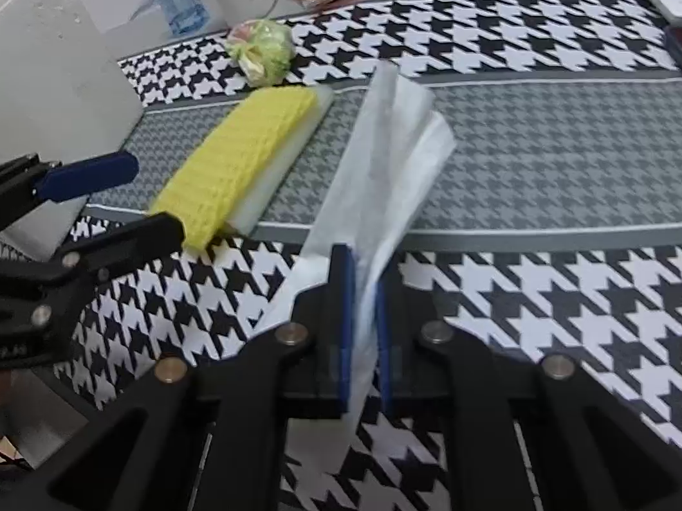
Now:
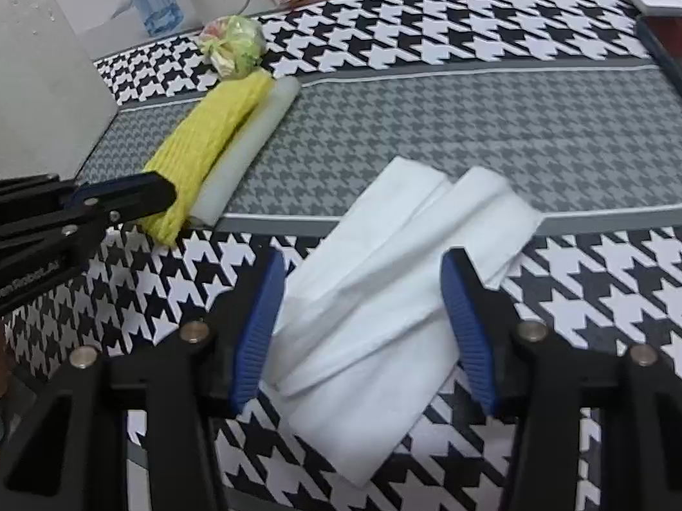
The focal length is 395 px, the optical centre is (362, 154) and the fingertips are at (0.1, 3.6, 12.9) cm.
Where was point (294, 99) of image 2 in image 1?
[328, 108]
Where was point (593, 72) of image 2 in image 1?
[622, 84]
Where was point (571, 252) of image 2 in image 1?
[600, 267]
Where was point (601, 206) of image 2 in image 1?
[630, 221]
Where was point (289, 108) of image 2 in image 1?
[323, 116]
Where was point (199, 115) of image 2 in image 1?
[230, 121]
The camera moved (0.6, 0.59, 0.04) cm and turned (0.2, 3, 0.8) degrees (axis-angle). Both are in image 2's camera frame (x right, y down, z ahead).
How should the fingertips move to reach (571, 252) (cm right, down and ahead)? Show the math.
In image 1: (600, 267)
Lens distortion: too large to triangulate
Depth by eye: about 14.1 cm
Right of the camera: about 8.5 cm
Down from the camera: about 4.0 cm
From the fingertips = (right, down, depth) - fingertips = (8.5, 4.0, 14.1) - (0.1, 3.6, 12.9) = (8.4, 0.4, 1.2) cm
If I closed now, would that point be between the fingertips? no
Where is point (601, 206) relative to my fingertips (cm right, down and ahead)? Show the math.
In image 1: (630, 221)
Lens distortion: too large to triangulate
Depth by eye: about 15.1 cm
Right of the camera: about 10.7 cm
Down from the camera: about 2.3 cm
From the fingertips = (right, down, depth) - fingertips = (10.7, 2.3, 15.1) - (0.1, 3.6, 12.9) = (10.6, -1.3, 2.2) cm
If I closed now, would that point be between the fingertips? no
